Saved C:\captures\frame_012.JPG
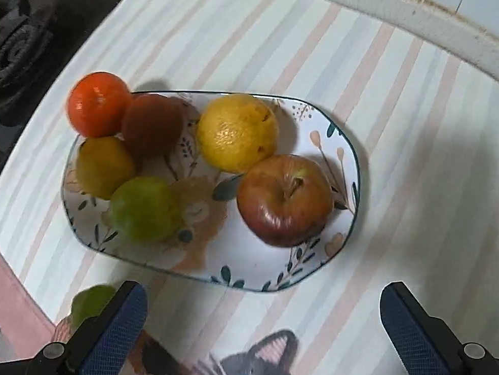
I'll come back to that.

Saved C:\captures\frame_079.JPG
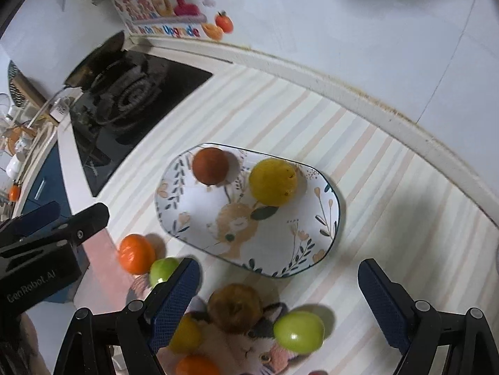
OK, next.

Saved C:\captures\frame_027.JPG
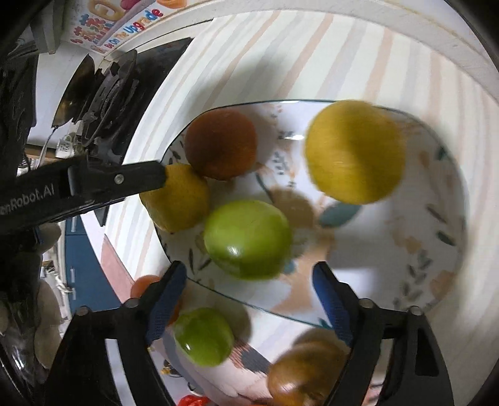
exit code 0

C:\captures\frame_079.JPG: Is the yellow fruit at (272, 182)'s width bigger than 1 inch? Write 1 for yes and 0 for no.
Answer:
1
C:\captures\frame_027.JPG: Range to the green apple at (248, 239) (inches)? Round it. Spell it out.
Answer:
four inches
